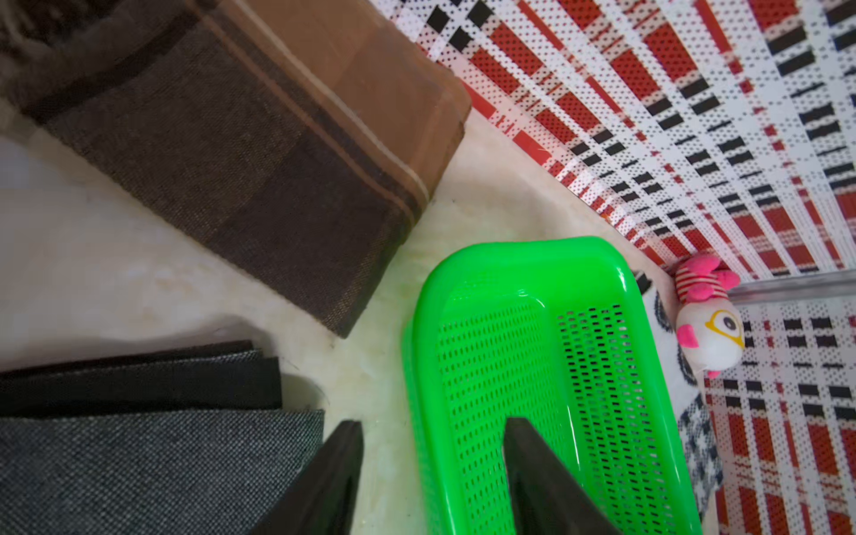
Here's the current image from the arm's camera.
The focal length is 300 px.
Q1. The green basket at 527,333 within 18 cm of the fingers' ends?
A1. No.

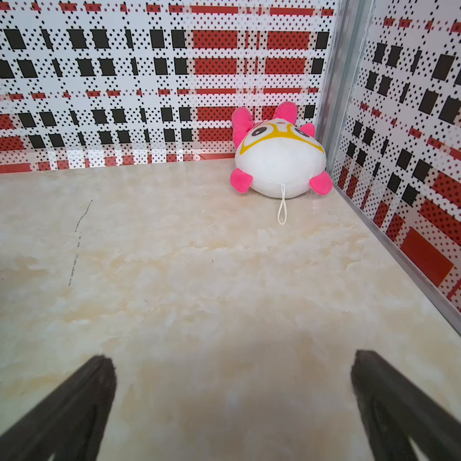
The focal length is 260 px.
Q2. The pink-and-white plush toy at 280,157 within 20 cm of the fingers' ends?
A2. No.

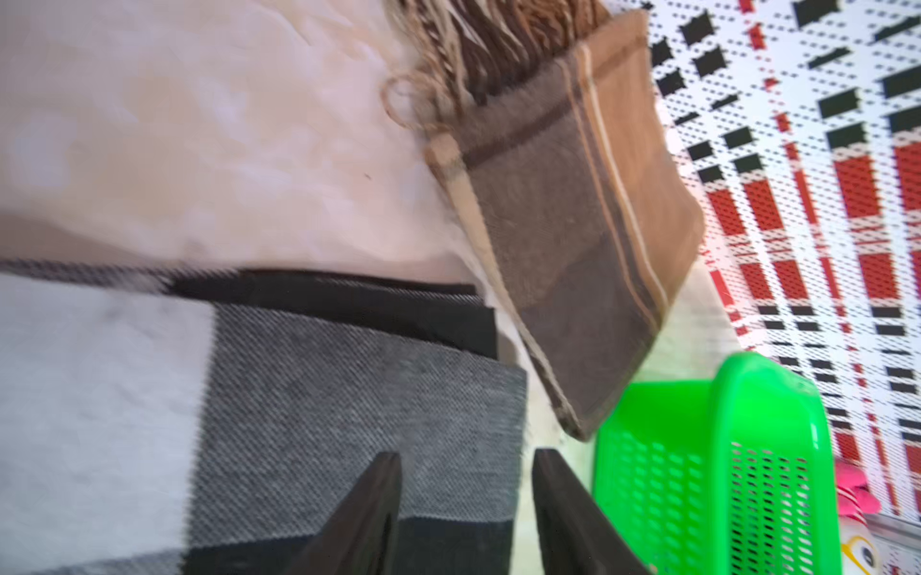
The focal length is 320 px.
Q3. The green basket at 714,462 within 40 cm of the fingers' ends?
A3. Yes.

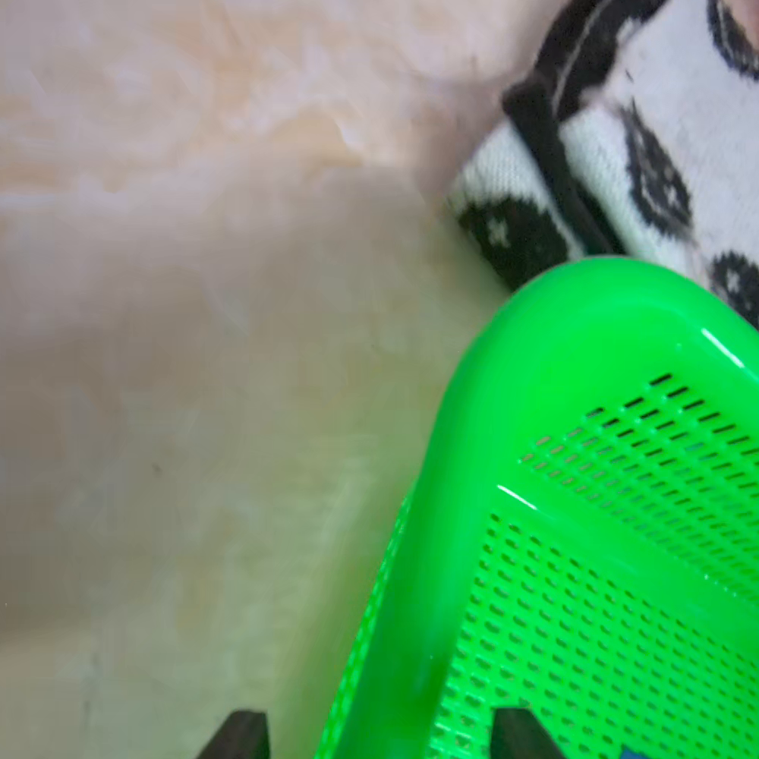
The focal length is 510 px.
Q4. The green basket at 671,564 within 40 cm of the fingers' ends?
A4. Yes.

